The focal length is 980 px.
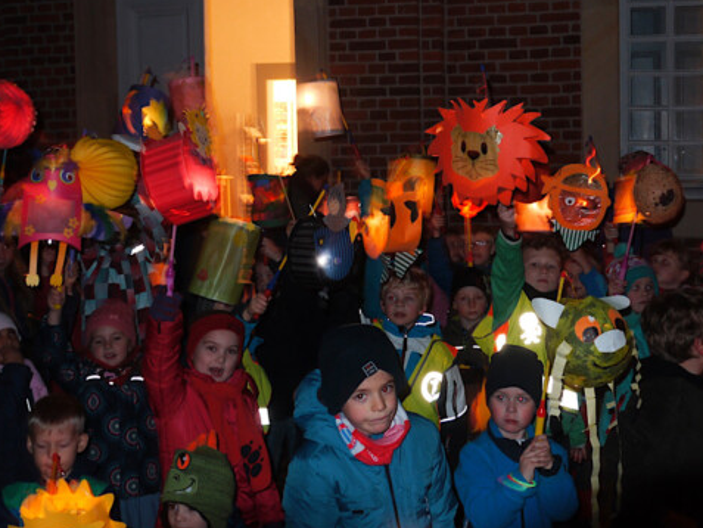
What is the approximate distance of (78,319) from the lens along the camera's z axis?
15.5 ft

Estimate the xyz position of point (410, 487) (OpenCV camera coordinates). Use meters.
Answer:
(0.19, 0.70, 3.09)

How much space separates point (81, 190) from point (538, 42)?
3.85m

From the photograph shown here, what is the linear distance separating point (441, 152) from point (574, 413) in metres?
1.32

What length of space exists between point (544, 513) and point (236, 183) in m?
5.49

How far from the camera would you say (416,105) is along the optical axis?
7.03 meters

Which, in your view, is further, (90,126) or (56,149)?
(90,126)

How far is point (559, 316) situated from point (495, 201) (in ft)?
2.86

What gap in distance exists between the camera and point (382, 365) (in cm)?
312

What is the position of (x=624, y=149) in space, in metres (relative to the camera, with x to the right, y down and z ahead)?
(1.97, -0.83, 6.99)

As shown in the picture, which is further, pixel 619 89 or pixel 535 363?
pixel 619 89

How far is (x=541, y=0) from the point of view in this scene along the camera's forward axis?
270 inches

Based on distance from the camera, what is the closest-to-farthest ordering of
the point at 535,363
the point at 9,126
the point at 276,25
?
1. the point at 535,363
2. the point at 9,126
3. the point at 276,25

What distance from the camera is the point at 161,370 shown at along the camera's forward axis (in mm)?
3707

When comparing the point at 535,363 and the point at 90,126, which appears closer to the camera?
the point at 535,363

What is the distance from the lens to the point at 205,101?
14.9 feet

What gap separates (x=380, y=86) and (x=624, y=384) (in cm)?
360

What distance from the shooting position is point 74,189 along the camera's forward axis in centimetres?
415

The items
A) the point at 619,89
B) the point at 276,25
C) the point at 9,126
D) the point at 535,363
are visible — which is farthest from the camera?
the point at 276,25

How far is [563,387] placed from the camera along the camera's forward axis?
365 centimetres

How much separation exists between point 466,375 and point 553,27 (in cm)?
329

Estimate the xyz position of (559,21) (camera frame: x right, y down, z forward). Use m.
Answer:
(1.46, -1.71, 6.83)

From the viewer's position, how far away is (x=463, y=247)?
558cm
